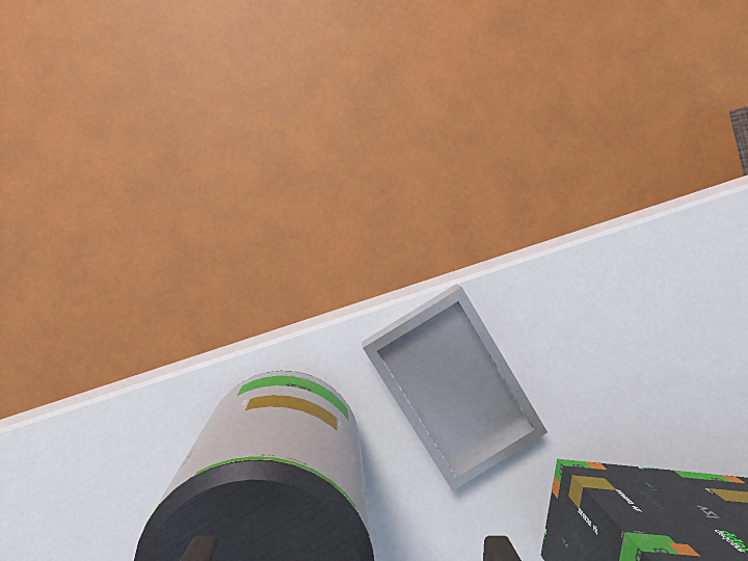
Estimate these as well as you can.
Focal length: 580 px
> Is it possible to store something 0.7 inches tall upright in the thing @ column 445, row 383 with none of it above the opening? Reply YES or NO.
NO
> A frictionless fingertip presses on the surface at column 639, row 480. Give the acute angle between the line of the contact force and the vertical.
90 degrees
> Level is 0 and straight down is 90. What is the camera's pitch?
82 degrees
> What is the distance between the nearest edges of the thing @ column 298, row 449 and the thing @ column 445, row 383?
0.8 inches
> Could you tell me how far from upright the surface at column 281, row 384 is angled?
0 degrees
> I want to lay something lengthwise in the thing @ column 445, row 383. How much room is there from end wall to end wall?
2.9 inches
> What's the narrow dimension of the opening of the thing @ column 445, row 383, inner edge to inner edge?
1.8 inches
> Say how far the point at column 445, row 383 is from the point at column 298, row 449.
4.3 inches
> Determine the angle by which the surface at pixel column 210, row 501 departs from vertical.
90 degrees
